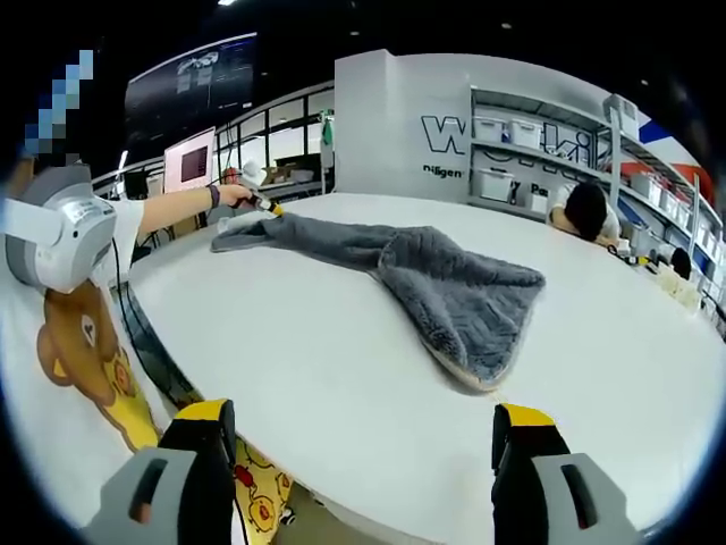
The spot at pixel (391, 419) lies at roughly 0.15 metres from the camera.
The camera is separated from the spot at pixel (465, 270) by 0.30 metres.
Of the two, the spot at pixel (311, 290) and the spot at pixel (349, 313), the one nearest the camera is the spot at pixel (349, 313).
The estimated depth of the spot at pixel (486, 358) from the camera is 0.19 metres.
